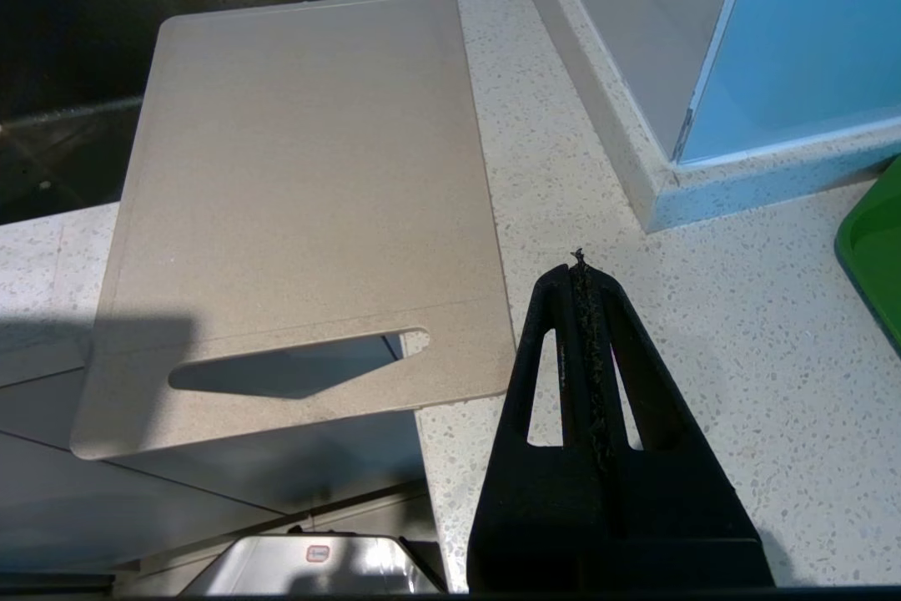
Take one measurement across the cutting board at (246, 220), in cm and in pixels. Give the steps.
Real size ~ 24.4 cm
Endpoints: (113, 242), (487, 182)
Size in pixels = sqrt((487 - 113)**2 + (242 - 182)**2) = 379 px
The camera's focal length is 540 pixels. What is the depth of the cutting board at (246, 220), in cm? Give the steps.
Distance from the camera = focal length * real size / size in pixels = 540 * 24.4 / 379 = 34.8 cm
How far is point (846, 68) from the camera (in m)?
0.296
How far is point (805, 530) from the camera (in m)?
0.265
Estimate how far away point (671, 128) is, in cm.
31.8
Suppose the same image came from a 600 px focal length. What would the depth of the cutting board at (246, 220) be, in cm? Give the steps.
Distance from the camera = focal length * real size / size in pixels = 600 * 24.4 / 379 = 38.6 cm
